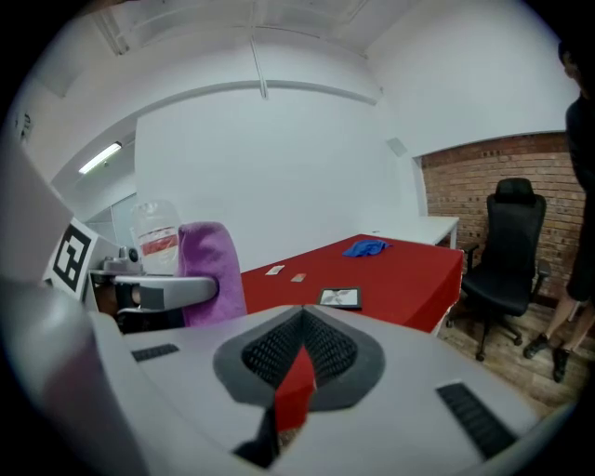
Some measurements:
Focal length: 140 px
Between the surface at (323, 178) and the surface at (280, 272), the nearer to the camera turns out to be the surface at (280, 272).
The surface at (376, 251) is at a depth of 75 cm.
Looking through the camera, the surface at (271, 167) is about 90 cm away.
